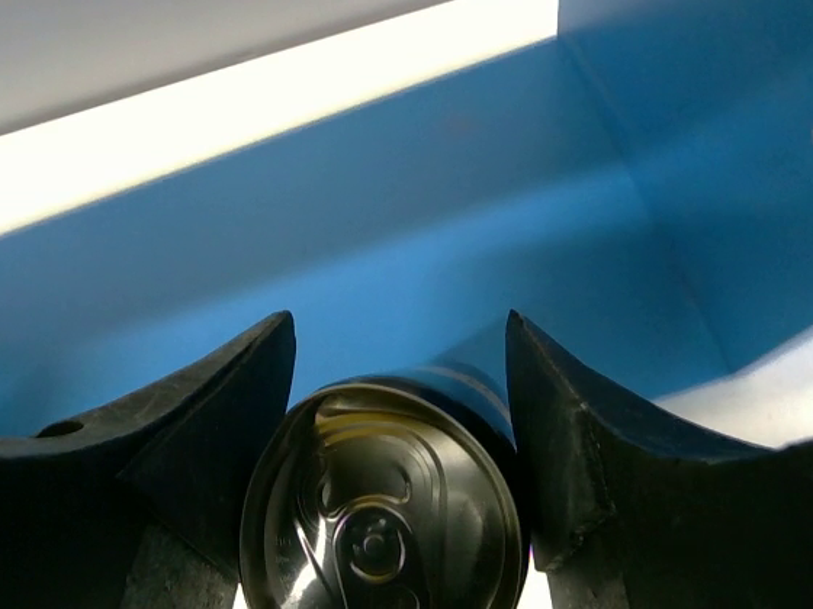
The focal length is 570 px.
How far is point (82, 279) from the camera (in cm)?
30.7
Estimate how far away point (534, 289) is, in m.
0.26
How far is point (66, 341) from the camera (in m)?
0.29
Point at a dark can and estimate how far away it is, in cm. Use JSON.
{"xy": [382, 499], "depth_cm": 10.4}
